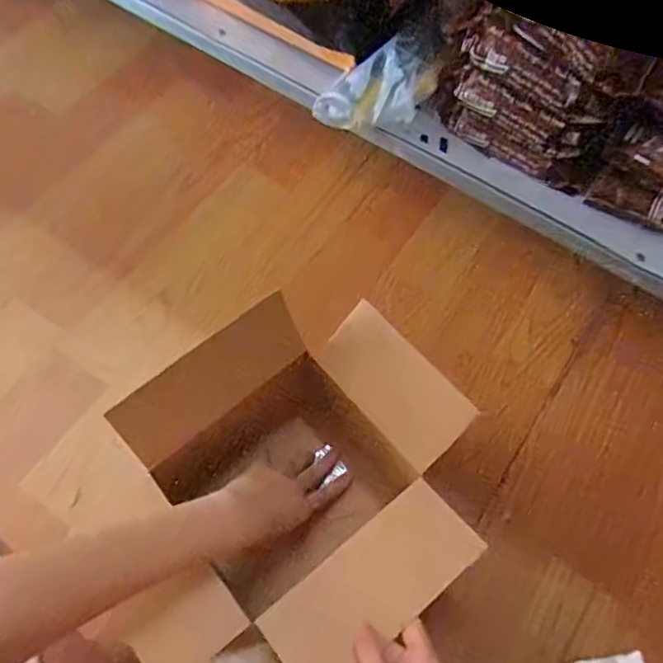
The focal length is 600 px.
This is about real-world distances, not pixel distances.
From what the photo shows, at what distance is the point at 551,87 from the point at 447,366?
30.8cm

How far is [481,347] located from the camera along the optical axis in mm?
704

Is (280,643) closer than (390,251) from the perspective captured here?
Yes

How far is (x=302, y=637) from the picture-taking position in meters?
0.449

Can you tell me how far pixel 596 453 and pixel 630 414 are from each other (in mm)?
66

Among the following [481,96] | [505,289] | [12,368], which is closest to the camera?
[481,96]

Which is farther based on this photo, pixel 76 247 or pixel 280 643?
pixel 76 247

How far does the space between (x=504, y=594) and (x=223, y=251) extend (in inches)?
18.89

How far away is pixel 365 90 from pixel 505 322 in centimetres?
31.2

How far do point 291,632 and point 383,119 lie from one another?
1.622 ft

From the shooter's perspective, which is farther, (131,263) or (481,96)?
(131,263)

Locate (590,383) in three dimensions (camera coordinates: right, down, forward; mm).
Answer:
(299, 60, 690)

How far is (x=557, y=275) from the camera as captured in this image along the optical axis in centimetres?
73.9

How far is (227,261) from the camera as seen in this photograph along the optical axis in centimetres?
70.8

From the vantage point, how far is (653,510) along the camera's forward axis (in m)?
0.631

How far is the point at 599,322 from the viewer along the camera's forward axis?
71.7 cm

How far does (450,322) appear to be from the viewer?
714 millimetres

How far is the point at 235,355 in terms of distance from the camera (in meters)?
0.511

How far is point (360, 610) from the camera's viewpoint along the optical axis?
1.493 ft

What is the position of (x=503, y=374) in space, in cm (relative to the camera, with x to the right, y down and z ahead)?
(19.9, 5.0, 69.0)

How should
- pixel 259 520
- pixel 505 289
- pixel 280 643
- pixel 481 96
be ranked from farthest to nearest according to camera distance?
pixel 505 289, pixel 481 96, pixel 259 520, pixel 280 643

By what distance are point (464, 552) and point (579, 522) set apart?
21.8cm

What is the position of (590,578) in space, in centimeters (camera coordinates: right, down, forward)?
(25.9, 24.7, 59.8)
